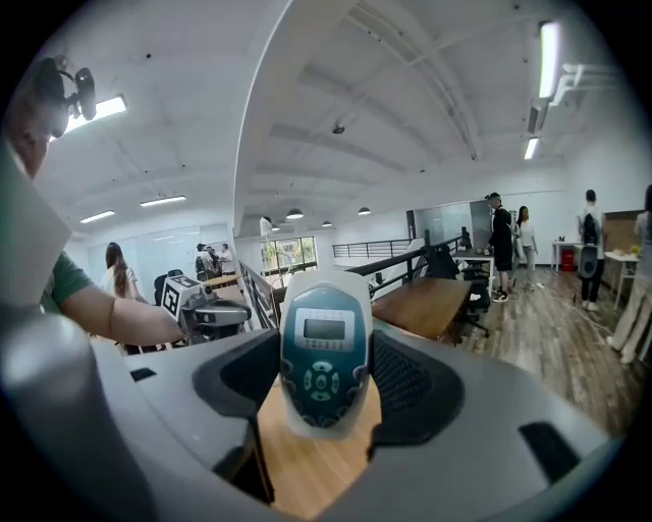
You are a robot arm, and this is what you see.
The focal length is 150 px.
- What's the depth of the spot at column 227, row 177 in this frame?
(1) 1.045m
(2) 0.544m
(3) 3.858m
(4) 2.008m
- 3
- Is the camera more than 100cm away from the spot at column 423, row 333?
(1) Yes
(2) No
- 2
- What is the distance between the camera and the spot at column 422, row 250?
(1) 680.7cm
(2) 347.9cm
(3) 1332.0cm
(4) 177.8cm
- 4
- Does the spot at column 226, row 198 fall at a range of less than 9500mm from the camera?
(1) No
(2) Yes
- 2
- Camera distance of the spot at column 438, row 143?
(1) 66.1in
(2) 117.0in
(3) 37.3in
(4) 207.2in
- 2
